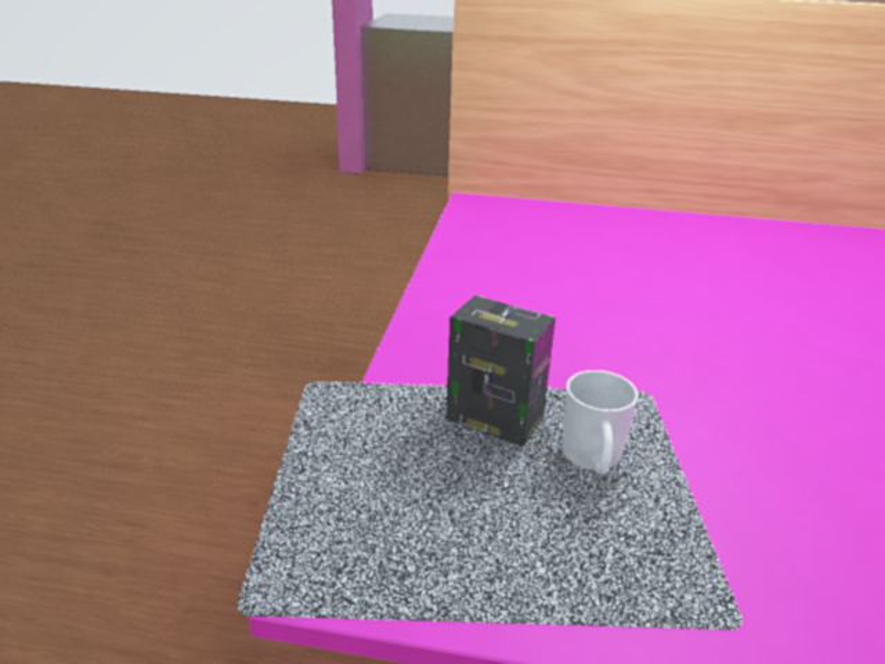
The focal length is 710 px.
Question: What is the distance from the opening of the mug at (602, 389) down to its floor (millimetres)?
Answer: 80 mm

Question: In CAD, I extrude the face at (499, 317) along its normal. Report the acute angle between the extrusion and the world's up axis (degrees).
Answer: 0 degrees

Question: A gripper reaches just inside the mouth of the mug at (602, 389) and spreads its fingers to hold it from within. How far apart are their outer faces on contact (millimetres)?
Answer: 75 mm

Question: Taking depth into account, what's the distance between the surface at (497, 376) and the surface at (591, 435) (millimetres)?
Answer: 124 mm

